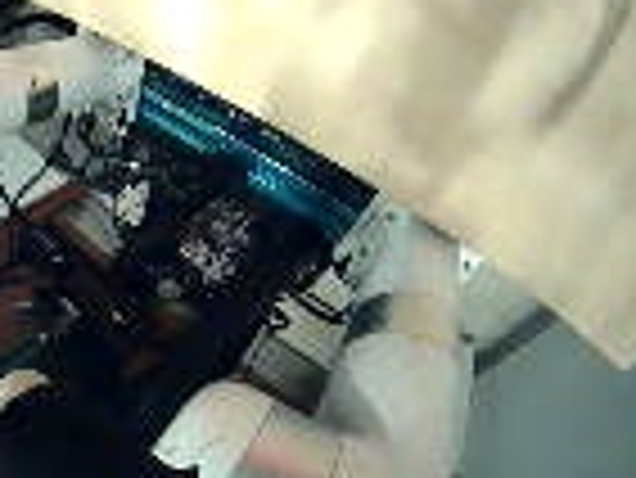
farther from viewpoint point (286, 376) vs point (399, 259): Point (286, 376)
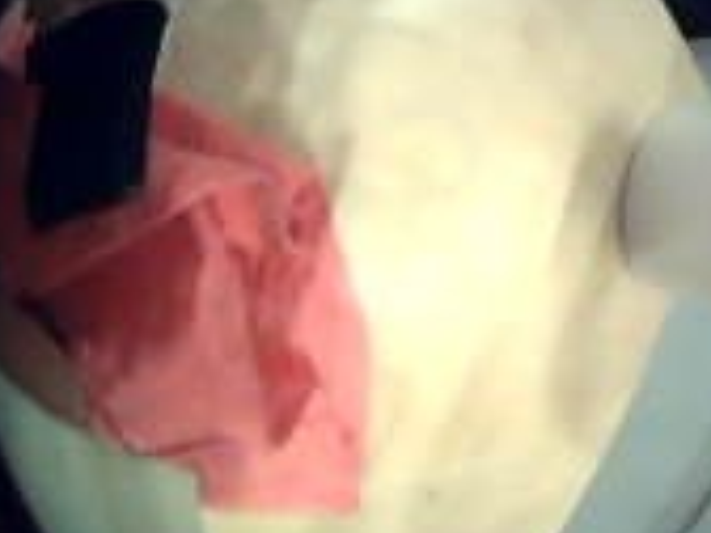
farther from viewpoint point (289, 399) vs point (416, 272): Point (416, 272)
